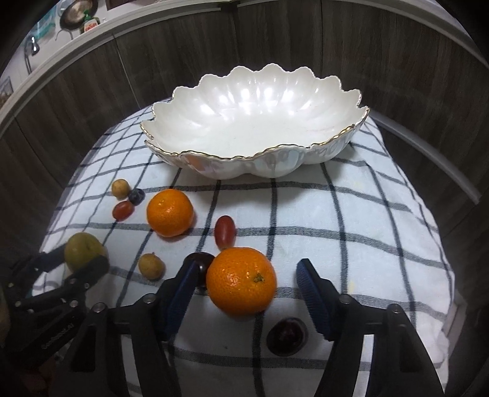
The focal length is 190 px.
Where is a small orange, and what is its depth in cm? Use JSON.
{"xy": [241, 281], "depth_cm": 10.0}
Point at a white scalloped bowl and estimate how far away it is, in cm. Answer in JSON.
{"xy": [214, 165], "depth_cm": 13.5}
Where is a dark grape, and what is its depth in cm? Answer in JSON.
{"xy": [202, 266], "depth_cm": 12.4}
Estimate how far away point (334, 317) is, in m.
0.060
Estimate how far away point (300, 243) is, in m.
0.148
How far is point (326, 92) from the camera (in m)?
0.229
